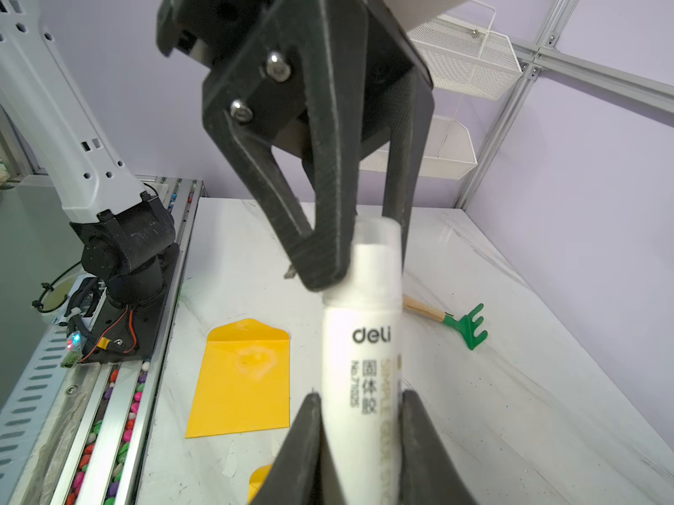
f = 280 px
the point at (630, 409) depth from viewpoint:
44 cm
the point at (636, 305) vs the point at (138, 341) nearer camera:
the point at (138, 341)
the point at (396, 473) observed depth:
6 cm
distance from the point at (636, 305) to the point at (138, 341):
79 cm
depth to the point at (353, 215):
8 cm
depth at the point at (107, 349):
36 cm
